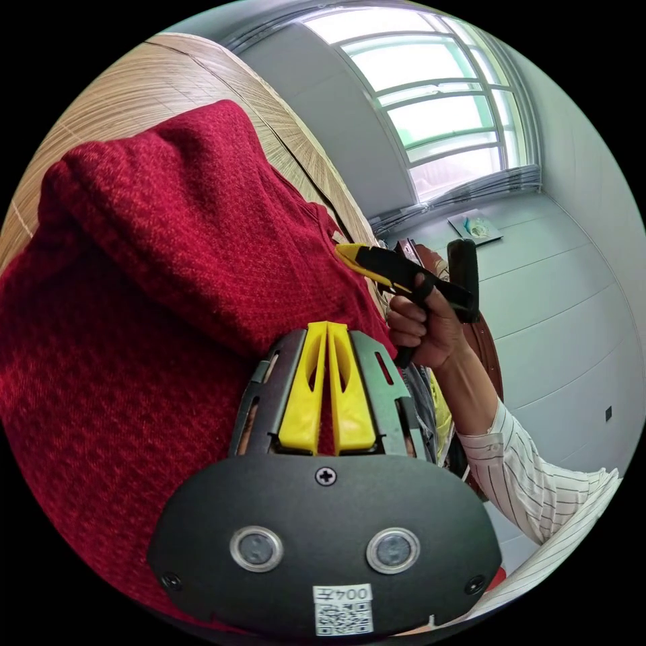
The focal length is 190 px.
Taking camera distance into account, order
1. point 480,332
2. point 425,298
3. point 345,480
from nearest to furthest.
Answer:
point 345,480
point 425,298
point 480,332

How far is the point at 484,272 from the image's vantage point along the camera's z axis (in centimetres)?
151.2

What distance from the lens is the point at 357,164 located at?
160.9 centimetres

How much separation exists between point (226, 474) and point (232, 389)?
0.173 feet

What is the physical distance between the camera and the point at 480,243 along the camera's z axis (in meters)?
1.63

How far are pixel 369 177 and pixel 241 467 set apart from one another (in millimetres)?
2519

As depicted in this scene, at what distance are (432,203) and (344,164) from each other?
122.5 centimetres

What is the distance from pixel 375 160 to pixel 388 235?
102.3 cm

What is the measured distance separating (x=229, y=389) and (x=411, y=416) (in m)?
0.09

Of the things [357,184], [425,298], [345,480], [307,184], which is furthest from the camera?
[357,184]

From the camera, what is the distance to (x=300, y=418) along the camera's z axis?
68mm

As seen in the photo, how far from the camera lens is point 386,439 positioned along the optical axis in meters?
0.06

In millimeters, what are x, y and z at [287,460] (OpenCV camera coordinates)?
(-12, 41, 49)

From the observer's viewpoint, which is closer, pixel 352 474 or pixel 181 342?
pixel 352 474

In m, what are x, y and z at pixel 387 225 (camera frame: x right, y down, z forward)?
(0.813, -1.349, 2.199)

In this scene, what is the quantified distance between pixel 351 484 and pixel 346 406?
32 millimetres

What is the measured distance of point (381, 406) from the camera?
0.07m

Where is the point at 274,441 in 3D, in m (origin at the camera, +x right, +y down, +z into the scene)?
(-0.019, 0.042, 0.061)

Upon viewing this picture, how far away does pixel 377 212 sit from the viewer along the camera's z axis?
217.8cm

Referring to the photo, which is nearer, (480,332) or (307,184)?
(307,184)

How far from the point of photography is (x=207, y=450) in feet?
0.22

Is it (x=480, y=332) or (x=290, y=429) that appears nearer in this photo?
(x=290, y=429)

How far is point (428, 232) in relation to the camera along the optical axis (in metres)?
2.13
